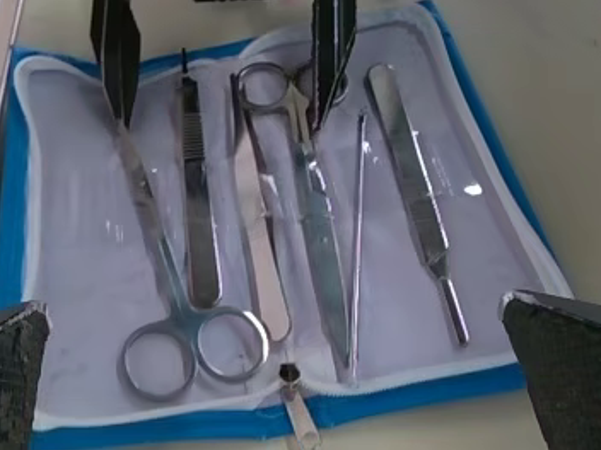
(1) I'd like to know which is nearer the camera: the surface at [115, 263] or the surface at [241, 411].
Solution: surface at [241, 411]
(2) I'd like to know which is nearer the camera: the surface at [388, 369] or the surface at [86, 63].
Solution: surface at [388, 369]
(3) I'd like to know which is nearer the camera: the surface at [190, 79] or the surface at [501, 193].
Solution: surface at [501, 193]
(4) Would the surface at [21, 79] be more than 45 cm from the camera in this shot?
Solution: No.
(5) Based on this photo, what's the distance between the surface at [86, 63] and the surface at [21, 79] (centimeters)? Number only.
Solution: 3.0
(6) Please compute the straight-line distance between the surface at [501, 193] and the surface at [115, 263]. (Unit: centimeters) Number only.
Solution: 13.2
